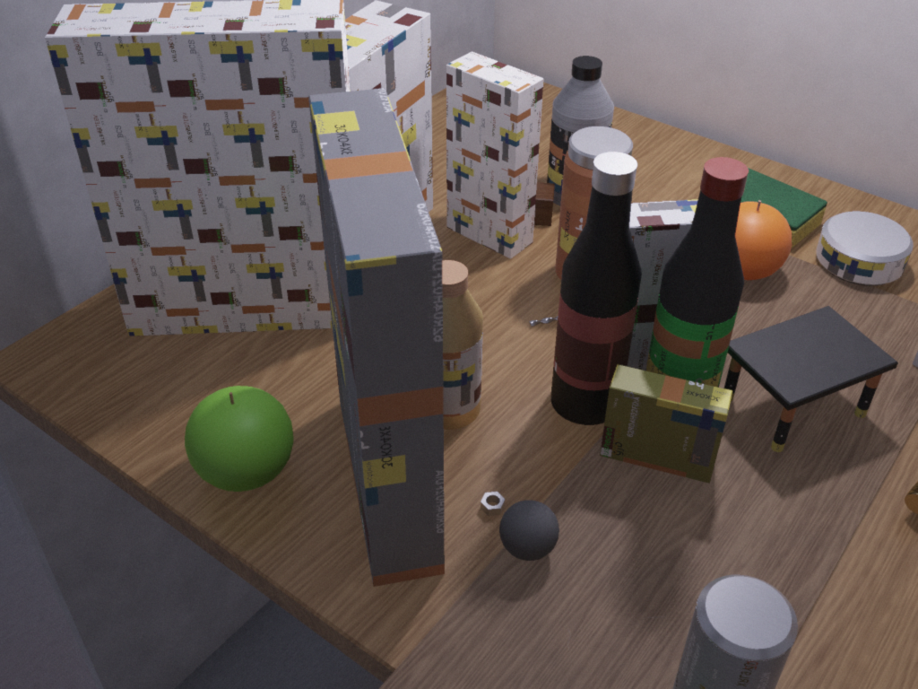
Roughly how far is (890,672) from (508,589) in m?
0.257

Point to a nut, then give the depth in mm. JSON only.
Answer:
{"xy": [492, 499], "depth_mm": 757}

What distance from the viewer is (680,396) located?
73.5cm

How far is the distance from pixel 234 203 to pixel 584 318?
30.4 cm

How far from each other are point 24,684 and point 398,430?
39.78 inches

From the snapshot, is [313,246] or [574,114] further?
[574,114]

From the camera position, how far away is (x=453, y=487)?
0.770 metres

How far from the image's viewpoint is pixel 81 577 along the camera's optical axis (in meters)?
1.098

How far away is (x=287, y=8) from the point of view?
755mm

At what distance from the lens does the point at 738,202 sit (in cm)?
68.9

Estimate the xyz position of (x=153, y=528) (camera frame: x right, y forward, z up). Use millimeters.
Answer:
(-359, 1165, -217)

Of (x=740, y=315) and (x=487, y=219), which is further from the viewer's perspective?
(x=487, y=219)

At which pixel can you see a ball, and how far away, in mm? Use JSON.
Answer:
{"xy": [529, 530], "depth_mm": 689}

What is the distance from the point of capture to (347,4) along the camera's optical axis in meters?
1.065

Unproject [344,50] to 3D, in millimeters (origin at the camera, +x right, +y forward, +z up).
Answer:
(-88, 761, 225)

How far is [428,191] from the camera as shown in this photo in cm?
104.1

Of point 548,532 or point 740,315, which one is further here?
point 740,315

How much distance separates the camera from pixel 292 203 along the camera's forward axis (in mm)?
821

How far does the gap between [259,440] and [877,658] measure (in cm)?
45.1
